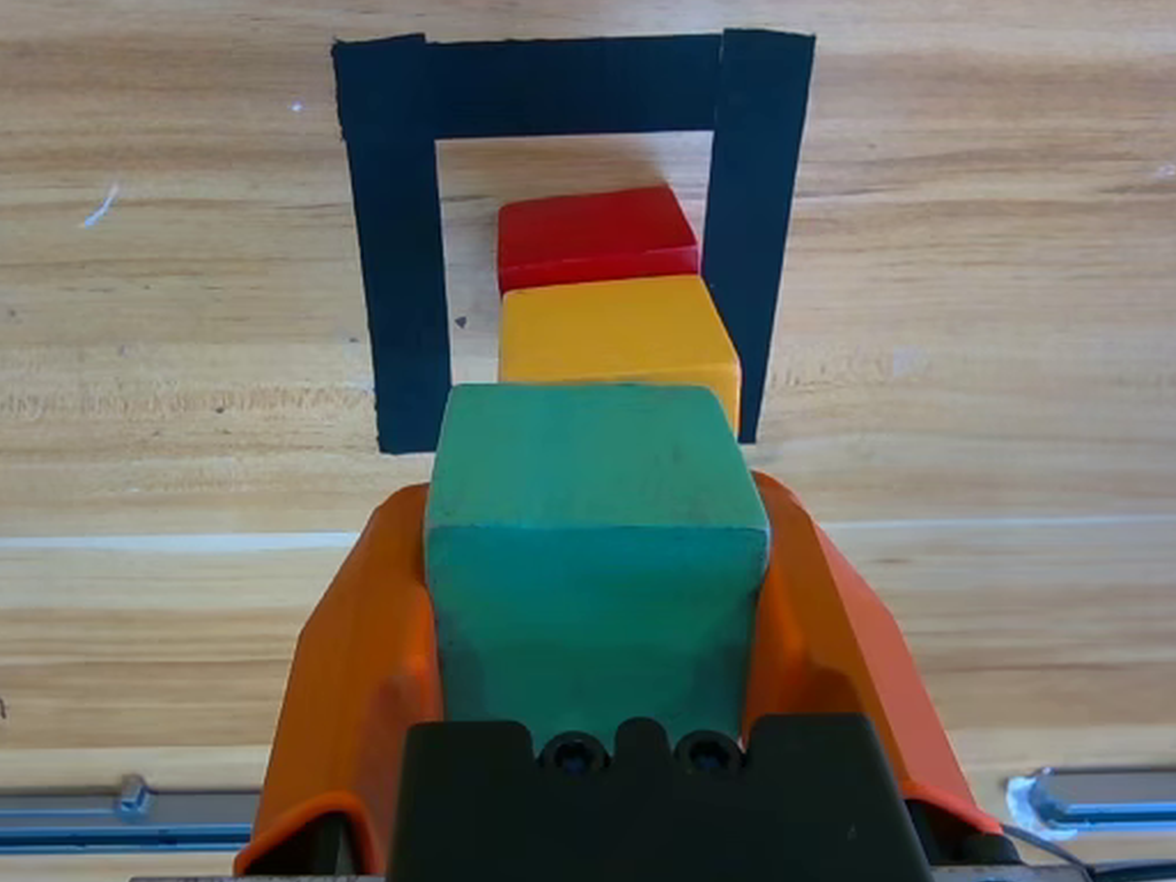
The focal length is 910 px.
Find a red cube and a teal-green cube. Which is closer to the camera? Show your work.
Red cube: pixel (625, 235), depth ≈ 18.3 cm
Teal-green cube: pixel (596, 524), depth ≈ 10.9 cm
Compare the depths: 10.9 < 18.3
Closer: teal-green cube
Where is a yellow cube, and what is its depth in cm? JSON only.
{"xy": [625, 329], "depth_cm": 15.8}
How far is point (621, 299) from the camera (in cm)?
16.6
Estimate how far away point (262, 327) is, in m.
0.226
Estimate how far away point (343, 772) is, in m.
0.089
